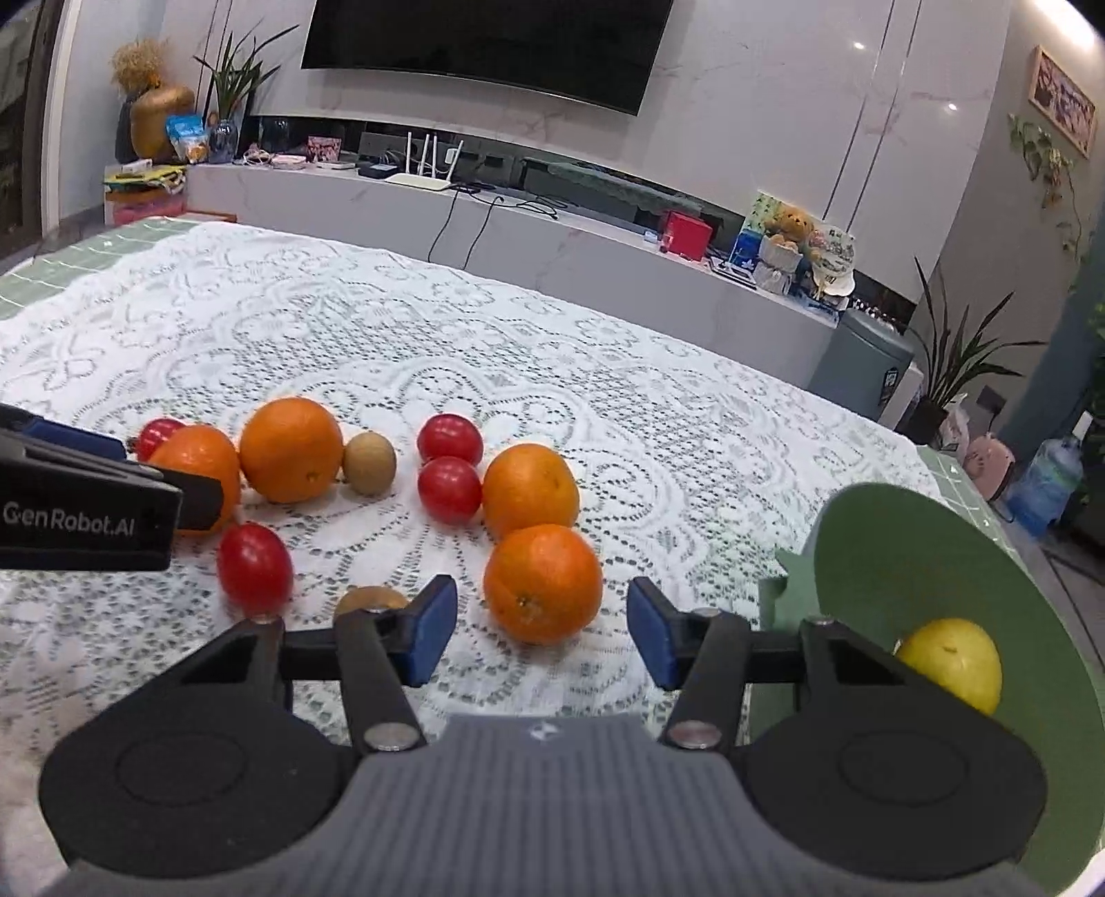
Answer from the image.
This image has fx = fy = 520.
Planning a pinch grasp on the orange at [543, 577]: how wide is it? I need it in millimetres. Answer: roughly 42 mm
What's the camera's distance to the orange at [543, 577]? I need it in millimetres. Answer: roughly 172 mm
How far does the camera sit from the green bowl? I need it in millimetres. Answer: roughly 205 mm
